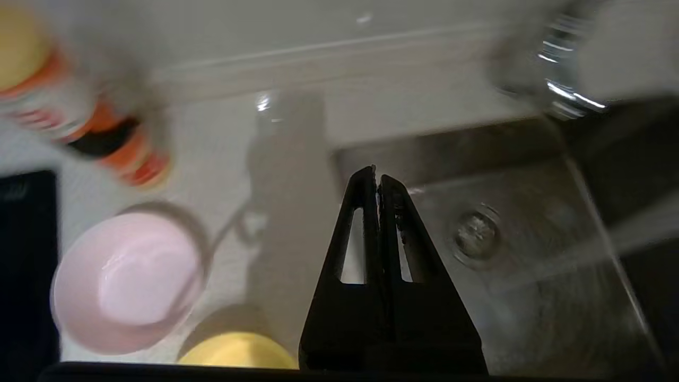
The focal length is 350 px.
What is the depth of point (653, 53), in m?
0.475
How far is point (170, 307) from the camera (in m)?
0.320
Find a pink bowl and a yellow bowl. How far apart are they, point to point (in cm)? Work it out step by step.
Pink bowl: at (127, 281), depth ≈ 32.5 cm
Yellow bowl: at (238, 353), depth ≈ 30.9 cm
Difference across the image ≈ 12.6 cm
Depth difference = 32.5 - 30.9 = 1.6 cm
Straight-line distance = √(difference across the image² + depth difference²) = √(12.6² + 1.6²) = 12.7 cm
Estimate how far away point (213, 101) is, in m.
0.379
